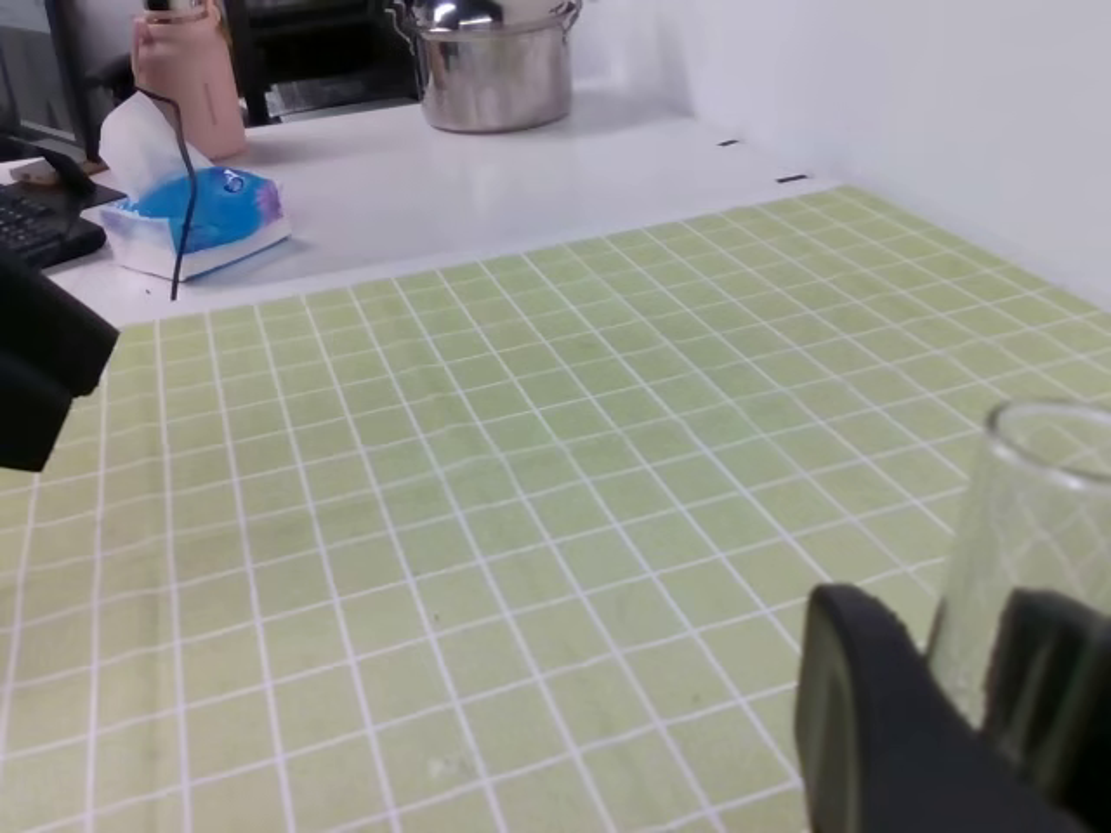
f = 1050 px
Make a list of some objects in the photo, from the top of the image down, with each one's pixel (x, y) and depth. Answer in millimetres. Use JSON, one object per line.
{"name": "pink bottle", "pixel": [179, 47], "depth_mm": 1216}
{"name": "stainless steel pot", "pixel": [485, 66], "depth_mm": 1262}
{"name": "blue tissue pack", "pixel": [238, 214], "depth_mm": 980}
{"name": "black keyboard", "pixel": [33, 231], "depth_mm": 1041}
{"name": "green grid tablecloth", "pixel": [535, 540], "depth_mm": 572}

